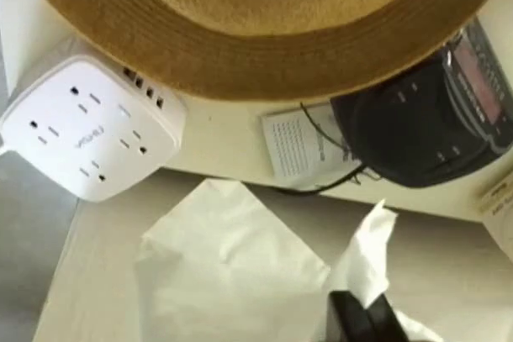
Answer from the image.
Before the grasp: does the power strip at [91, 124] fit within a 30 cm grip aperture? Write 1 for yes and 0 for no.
1
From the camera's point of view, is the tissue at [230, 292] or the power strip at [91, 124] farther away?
The power strip is farther.
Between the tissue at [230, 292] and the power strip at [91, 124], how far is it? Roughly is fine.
It's about 29 cm.
